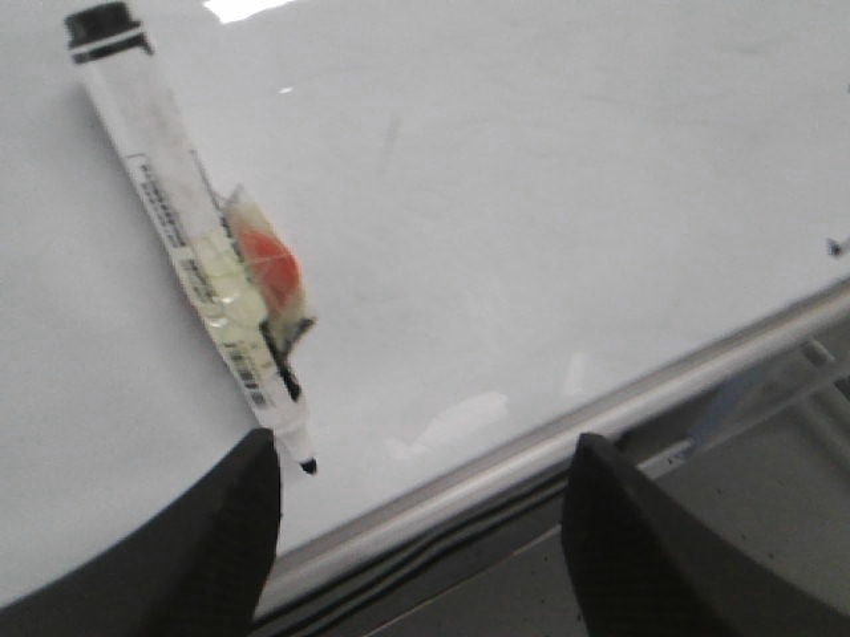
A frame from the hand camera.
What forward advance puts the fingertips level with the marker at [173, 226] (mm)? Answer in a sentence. Only counting the approach direction, the marker at [173, 226] is forward of the fingertip plane by 65 mm.
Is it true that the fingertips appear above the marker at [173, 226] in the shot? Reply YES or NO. NO.
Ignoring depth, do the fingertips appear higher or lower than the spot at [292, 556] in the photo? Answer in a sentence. The fingertips are higher in the photo.
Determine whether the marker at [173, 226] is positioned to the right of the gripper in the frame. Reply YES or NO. NO
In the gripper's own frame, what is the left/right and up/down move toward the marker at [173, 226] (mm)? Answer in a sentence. The sideways and vertical offset from the gripper's axis to the marker at [173, 226] is 62 mm left and 29 mm up.
